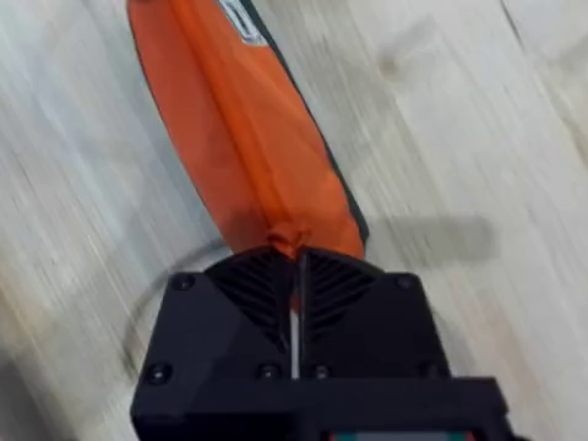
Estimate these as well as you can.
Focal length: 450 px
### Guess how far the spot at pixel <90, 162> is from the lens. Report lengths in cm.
about 30.8 cm

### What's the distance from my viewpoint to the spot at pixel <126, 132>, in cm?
about 30.6 cm

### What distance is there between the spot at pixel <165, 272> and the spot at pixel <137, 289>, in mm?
about 23 mm

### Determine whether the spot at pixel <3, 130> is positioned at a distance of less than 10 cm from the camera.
no

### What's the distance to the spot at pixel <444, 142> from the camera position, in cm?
about 30.1 cm

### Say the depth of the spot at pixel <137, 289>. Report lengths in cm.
about 31.3 cm

